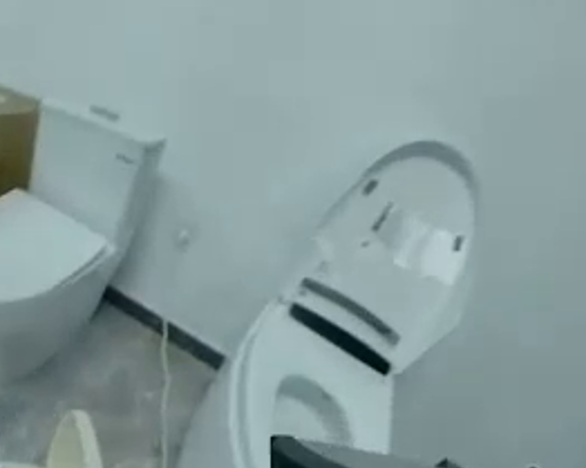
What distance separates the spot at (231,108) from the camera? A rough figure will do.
about 90 centimetres
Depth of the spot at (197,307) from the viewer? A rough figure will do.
about 110 centimetres
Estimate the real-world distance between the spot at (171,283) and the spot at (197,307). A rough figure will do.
about 13 centimetres
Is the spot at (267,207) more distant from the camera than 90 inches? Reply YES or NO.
NO
